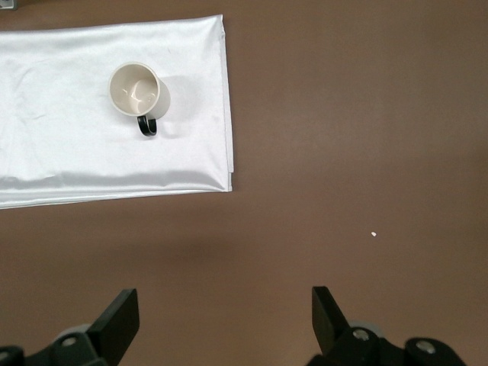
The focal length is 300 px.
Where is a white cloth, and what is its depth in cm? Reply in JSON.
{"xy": [70, 149], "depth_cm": 61.1}
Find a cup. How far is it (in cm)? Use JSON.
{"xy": [139, 95], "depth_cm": 60.4}
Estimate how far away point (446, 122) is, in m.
0.585
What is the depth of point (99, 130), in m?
0.610
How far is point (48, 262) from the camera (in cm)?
62.4
